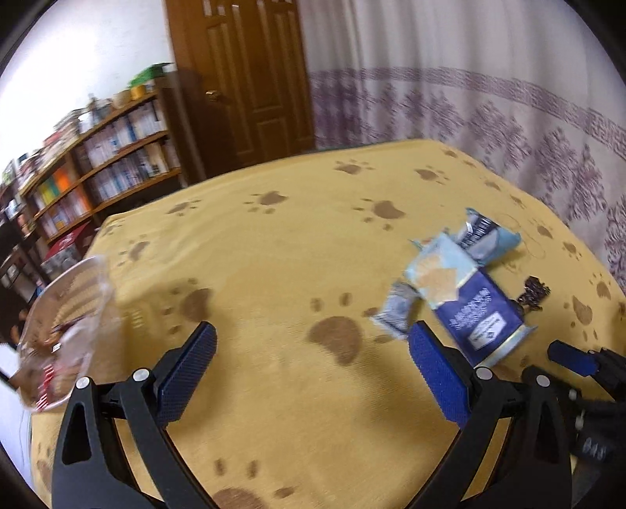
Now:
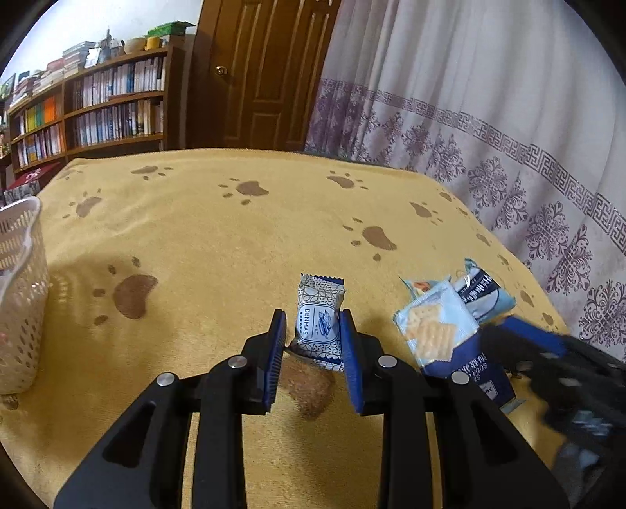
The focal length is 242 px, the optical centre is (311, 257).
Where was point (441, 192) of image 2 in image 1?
[445, 150]
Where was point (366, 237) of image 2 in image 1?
[376, 213]
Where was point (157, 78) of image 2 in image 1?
[156, 121]
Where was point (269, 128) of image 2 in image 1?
[277, 132]
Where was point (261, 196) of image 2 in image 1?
[282, 202]
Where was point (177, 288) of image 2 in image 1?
[230, 291]
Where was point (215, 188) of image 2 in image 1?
[242, 206]
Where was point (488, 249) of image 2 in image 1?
[499, 194]
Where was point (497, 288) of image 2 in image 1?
[496, 228]
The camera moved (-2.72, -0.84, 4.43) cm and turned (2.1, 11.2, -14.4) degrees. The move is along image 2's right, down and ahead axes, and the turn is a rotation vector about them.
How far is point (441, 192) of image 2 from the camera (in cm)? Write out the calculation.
Same point in image 1: (445, 150)
Lens distortion: too large to triangulate
Depth by eye ≈ 44.7 cm
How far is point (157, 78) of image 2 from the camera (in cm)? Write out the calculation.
Same point in image 1: (156, 121)
Lens distortion: too large to triangulate
Depth by eye ≈ 84.3 cm
